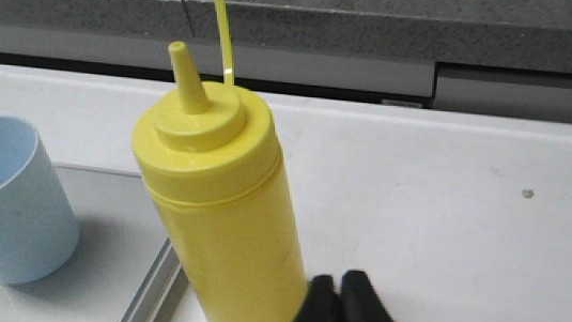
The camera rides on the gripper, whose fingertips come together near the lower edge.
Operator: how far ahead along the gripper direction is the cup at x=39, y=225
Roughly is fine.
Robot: roughly 168 mm
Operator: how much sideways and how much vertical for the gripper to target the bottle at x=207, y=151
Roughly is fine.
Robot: 56 mm to the left / 4 mm up
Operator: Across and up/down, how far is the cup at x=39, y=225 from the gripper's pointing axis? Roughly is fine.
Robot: 172 mm to the left / 62 mm down
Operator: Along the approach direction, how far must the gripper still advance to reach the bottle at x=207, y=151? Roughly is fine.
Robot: roughly 102 mm
